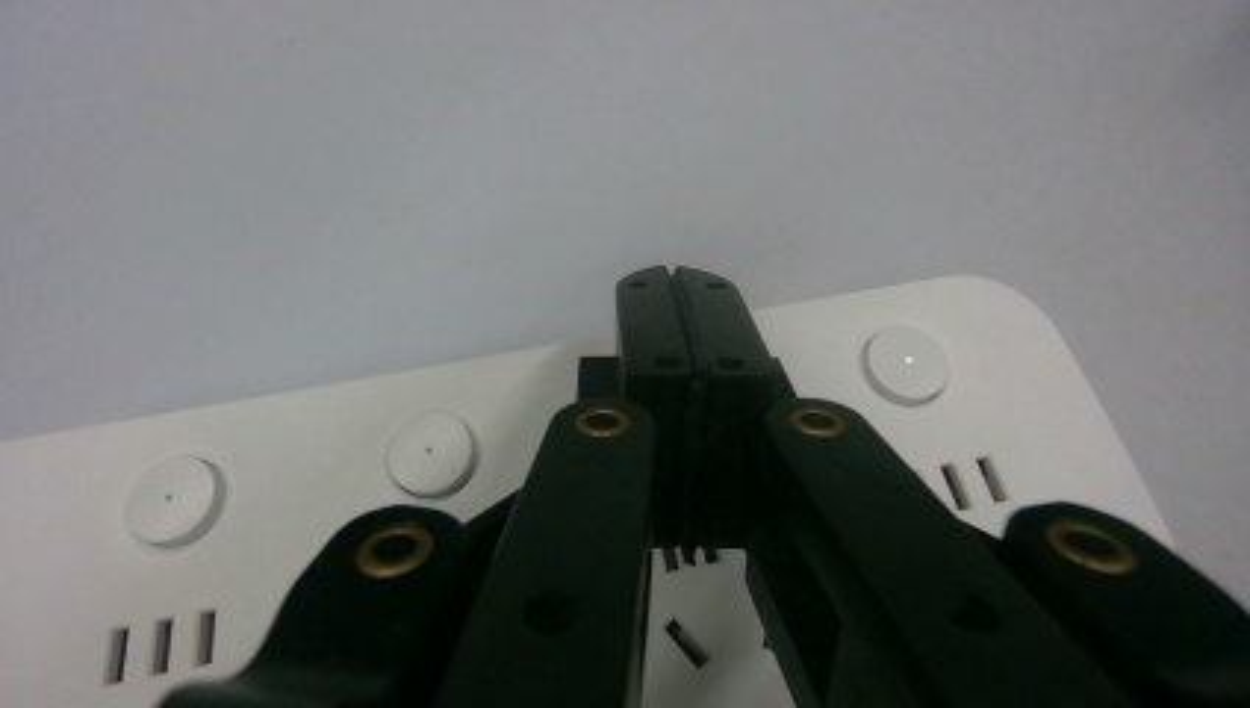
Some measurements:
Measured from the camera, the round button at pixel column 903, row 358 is 11.3 centimetres away.
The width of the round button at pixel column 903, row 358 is 1.5 centimetres.
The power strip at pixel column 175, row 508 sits 10.2 centimetres from the camera.
